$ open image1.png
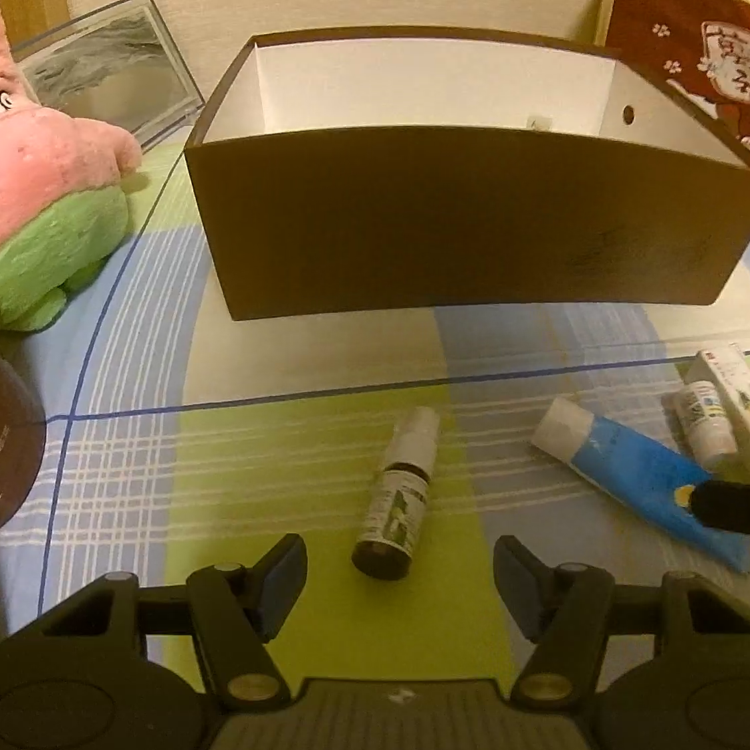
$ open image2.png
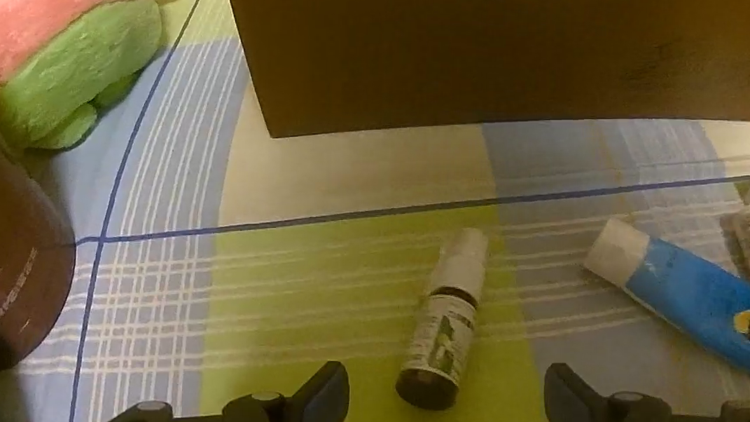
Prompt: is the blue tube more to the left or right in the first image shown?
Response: right

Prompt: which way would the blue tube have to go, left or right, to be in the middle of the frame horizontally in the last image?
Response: left

